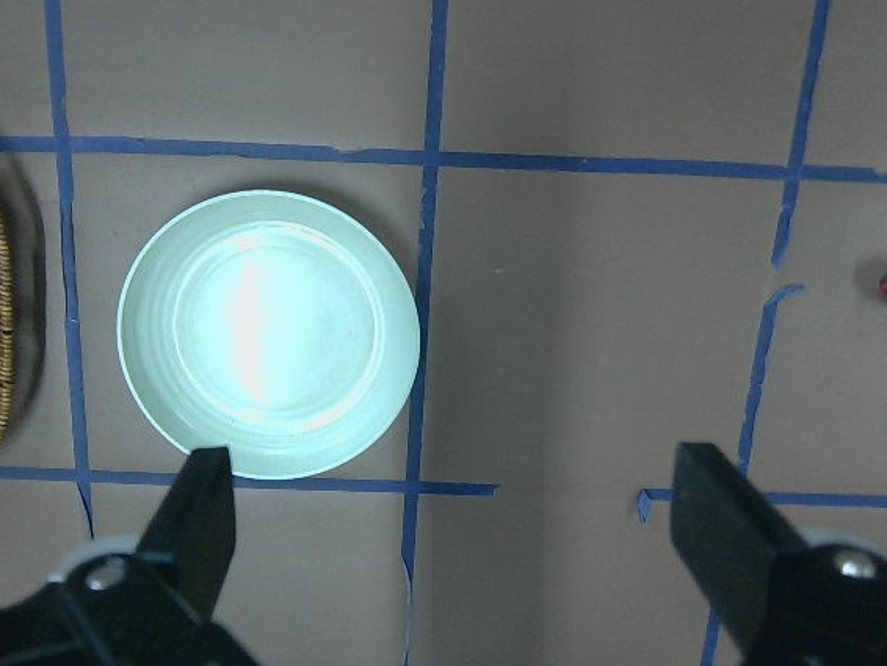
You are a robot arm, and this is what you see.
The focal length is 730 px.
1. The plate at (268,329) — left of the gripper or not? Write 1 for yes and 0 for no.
1
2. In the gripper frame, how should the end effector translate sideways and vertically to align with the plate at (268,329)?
106 mm left, 59 mm down
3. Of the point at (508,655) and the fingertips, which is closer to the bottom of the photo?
the point at (508,655)
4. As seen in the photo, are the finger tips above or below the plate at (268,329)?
below
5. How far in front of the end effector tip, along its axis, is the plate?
329 mm
